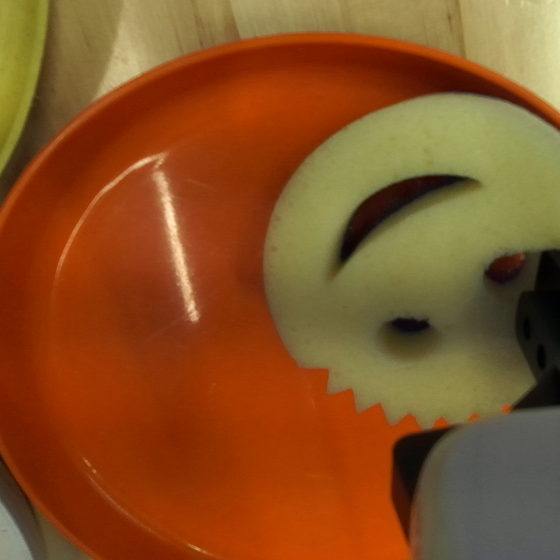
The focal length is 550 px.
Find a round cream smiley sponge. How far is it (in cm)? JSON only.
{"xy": [437, 280], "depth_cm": 15.5}
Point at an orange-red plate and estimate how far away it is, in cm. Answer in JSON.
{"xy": [168, 415], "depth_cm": 22.9}
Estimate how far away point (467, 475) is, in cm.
7.0
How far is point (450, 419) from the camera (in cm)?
17.8
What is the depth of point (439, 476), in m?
0.072
